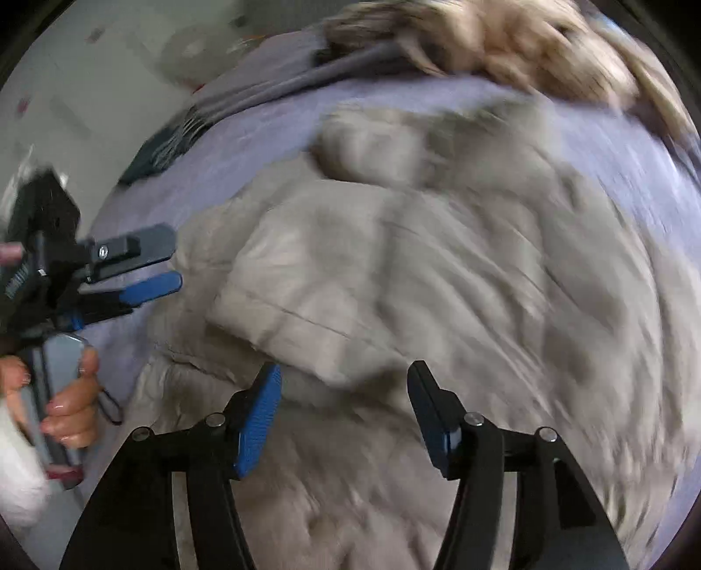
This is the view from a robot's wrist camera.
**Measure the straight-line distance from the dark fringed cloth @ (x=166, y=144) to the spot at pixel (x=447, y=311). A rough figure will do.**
76 centimeters

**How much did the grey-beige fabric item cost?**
I can't tell its price from the image.

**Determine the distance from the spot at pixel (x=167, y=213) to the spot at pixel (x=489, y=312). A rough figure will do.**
48 centimeters

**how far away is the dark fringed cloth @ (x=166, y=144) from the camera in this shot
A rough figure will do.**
51 centimeters

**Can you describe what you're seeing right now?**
I see a crumpled grey-beige garment or cloth lying on a lavender surface, with my black gripper jaws in front of it, a hand holding another gripper-like device on the left, and fluffy tan material at the top.

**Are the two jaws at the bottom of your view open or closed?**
They are open, with a wide gap between them.

